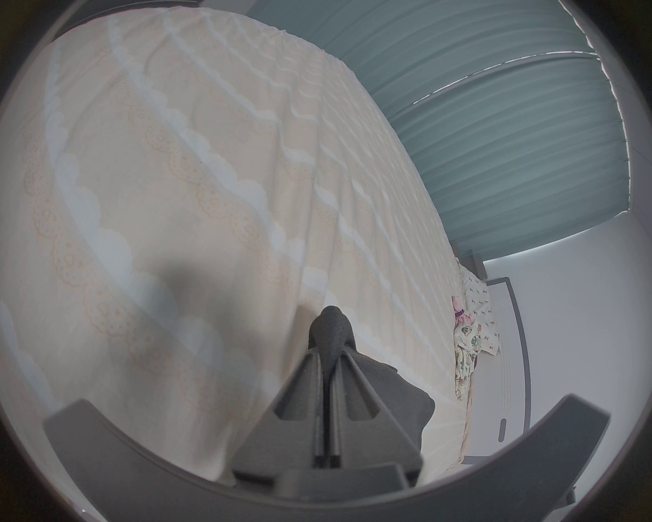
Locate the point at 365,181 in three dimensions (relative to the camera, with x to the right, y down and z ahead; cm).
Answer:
(6.1, -11.9, 24.5)

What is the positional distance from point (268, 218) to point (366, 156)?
0.268 m

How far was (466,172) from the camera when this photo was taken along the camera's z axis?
107.7 cm

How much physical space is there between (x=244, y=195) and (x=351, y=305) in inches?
4.73

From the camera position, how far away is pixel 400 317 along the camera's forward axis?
22.3cm

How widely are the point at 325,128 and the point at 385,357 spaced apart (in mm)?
291

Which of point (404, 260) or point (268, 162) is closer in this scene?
point (268, 162)

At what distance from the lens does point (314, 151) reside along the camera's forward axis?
16.3cm

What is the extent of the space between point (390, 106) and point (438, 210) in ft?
3.167

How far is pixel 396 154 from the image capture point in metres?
0.560

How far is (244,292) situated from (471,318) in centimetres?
96.4

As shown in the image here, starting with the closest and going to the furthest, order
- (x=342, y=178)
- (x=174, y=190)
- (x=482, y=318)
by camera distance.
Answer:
(x=174, y=190)
(x=342, y=178)
(x=482, y=318)

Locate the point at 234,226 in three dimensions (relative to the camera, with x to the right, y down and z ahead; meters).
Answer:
(-0.051, -0.019, 0.091)

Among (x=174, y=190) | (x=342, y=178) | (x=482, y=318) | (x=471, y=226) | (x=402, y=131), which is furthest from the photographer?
(x=471, y=226)

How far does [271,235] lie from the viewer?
0.351 ft

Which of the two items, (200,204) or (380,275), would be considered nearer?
(200,204)

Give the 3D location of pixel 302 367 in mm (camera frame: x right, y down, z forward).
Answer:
(-10, 48, 73)

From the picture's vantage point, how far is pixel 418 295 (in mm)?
300

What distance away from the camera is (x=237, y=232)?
92 millimetres

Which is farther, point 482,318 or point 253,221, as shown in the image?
point 482,318

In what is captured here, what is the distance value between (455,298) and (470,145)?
46.35 inches

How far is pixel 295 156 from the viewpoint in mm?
141

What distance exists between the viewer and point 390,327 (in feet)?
0.640
